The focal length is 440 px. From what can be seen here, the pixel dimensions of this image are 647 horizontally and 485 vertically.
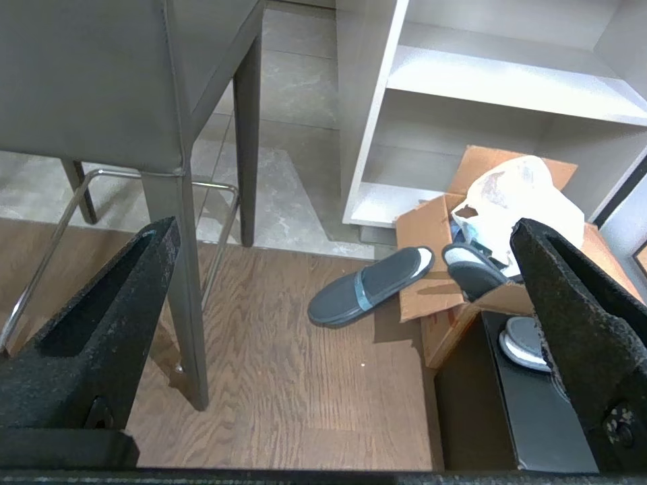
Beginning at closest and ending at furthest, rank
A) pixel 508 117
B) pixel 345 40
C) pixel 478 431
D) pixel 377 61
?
pixel 478 431 < pixel 377 61 < pixel 508 117 < pixel 345 40

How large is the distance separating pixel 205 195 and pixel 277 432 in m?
0.67

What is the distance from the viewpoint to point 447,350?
2.787 ft

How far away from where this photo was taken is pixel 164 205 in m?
0.45

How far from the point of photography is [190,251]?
0.51 metres

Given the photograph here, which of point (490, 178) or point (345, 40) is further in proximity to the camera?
point (345, 40)

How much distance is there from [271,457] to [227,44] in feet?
2.13

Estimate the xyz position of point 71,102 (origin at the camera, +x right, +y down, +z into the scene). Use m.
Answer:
(-0.213, -0.119, 0.365)

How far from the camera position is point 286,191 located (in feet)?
4.11

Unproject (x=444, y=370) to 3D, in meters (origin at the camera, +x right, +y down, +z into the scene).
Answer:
(0.234, 0.248, 0.843)

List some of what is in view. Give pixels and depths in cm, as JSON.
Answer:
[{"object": "slipper", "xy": [369, 287], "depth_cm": 88.6}]

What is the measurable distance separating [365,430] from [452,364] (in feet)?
0.66

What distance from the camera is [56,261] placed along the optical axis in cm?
96.2

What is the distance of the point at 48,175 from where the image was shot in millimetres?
1148

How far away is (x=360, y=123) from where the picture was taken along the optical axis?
3.025 feet

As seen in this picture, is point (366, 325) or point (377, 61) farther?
point (366, 325)

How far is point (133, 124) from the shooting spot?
37.8 centimetres

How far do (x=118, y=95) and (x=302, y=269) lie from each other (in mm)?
732
